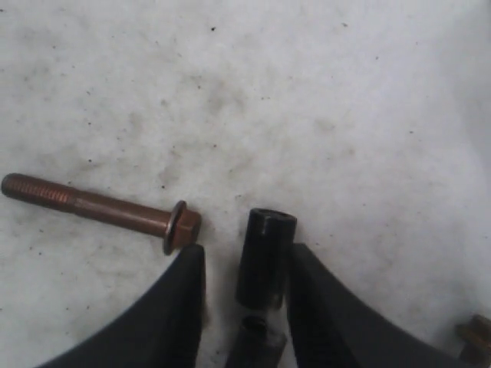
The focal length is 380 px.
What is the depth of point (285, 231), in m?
0.134
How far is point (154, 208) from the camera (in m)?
0.140
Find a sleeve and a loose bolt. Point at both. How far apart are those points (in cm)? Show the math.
Sleeve: pixel (266, 250), depth ≈ 13.3 cm
Loose bolt: pixel (99, 211), depth ≈ 13.8 cm
Difference in the image plane ≈ 6.2 cm
Depth difference = 13.8 − 13.3 = 0.5 cm
Straight-line distance = √(difference in the image plane² + depth difference²) = √(6.2² + 0.5²) = 6.2 cm
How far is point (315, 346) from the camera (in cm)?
8.3
